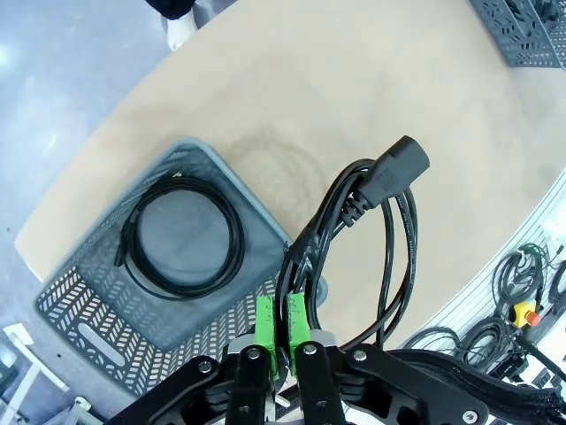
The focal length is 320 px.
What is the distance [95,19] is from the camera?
903mm

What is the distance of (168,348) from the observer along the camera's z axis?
0.465m

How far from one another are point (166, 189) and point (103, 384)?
5.647 ft

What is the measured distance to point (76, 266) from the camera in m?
0.391

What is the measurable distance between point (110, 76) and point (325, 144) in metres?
1.069

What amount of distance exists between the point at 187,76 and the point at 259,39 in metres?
0.102

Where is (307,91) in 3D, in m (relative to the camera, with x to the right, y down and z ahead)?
(0.024, -0.176, 0.385)

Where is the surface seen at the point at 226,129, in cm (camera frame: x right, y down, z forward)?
(-7.8, -12.5, 38.6)

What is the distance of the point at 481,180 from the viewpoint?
47.1cm

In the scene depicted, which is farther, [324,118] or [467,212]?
[467,212]

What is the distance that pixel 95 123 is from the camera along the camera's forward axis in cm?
106.5

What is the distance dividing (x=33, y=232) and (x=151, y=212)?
0.208m

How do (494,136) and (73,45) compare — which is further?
(73,45)

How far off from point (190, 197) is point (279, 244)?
137 millimetres

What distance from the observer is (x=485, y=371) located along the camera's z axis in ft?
2.735

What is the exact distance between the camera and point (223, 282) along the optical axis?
0.433 meters

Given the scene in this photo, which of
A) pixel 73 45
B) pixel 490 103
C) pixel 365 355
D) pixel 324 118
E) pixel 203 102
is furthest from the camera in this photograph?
pixel 73 45

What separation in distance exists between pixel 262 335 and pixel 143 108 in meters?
0.355

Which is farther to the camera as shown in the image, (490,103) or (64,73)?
(64,73)

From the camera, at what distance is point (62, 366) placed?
54.86 inches

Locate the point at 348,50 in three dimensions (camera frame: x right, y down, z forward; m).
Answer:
(0.080, -0.237, 0.375)

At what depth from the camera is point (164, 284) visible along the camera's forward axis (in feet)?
1.390

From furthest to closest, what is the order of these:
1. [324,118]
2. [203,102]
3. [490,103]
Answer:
[490,103] > [324,118] > [203,102]
